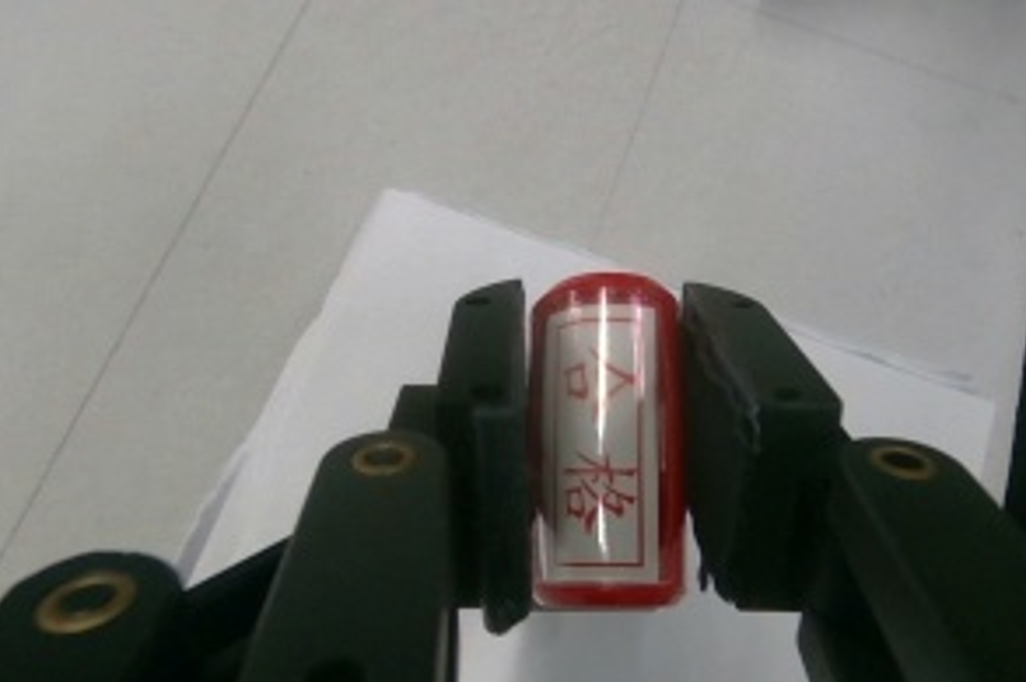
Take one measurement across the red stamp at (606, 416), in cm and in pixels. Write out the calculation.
True size ≈ 4.6 cm
Endpoints: (603, 274), (610, 606)
Apparent size = √((610 - 603)² + (606 - 274)²) = 332 px
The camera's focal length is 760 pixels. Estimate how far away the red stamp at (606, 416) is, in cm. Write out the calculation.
Depth = focal length · true size / apparent size = 760 · 4.6 / 332 = 10.5 cm
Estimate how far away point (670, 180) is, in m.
0.19
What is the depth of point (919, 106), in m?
0.20
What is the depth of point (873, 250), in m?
0.19
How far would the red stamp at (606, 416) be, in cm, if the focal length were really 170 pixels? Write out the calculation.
Depth = focal length · true size / apparent size = 170 · 4.6 / 332 = 2.4 cm
